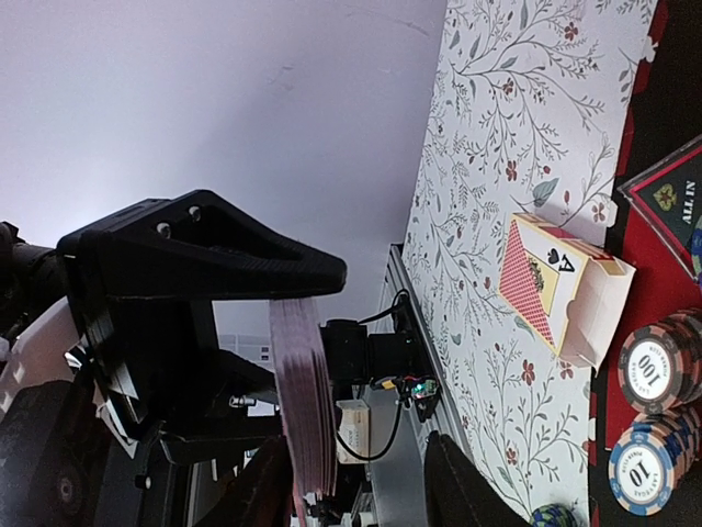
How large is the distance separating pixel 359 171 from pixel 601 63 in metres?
0.446

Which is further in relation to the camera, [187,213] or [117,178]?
[117,178]

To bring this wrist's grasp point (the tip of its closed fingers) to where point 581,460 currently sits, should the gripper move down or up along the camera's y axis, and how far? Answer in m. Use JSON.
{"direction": "down", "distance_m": 0.073}

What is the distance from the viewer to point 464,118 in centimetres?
37.4

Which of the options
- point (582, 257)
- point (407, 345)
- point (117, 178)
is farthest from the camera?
point (117, 178)

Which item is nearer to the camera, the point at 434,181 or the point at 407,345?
the point at 434,181

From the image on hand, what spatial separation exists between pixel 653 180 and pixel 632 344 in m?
0.079

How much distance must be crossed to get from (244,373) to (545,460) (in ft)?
0.708

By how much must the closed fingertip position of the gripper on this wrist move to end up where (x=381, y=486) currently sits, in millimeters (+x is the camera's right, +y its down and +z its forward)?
(57, 414, 584)

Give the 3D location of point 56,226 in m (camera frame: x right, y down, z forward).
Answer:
(-0.572, -0.067, 0.563)

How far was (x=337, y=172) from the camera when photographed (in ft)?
1.938

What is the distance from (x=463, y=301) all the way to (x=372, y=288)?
14.60 inches

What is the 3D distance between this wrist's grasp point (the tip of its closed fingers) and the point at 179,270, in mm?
75

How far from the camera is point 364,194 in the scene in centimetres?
61.9

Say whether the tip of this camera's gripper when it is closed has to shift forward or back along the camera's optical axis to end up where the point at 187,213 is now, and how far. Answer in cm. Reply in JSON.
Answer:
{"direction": "forward", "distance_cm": 3.8}

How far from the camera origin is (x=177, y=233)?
0.124m

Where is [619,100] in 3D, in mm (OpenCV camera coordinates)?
(151, -91, 162)

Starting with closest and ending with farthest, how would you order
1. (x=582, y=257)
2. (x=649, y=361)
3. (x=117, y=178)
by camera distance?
(x=649, y=361), (x=582, y=257), (x=117, y=178)

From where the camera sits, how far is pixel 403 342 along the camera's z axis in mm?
504

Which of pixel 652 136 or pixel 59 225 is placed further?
pixel 59 225

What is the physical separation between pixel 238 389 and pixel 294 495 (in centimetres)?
8.0

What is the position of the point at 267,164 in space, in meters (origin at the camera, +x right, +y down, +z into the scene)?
(-0.136, -0.153, 0.567)

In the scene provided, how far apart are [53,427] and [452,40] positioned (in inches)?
19.20

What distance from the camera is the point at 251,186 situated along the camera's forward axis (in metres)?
0.586

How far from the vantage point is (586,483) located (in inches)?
6.84

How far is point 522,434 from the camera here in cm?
25.2

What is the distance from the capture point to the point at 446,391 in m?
0.408
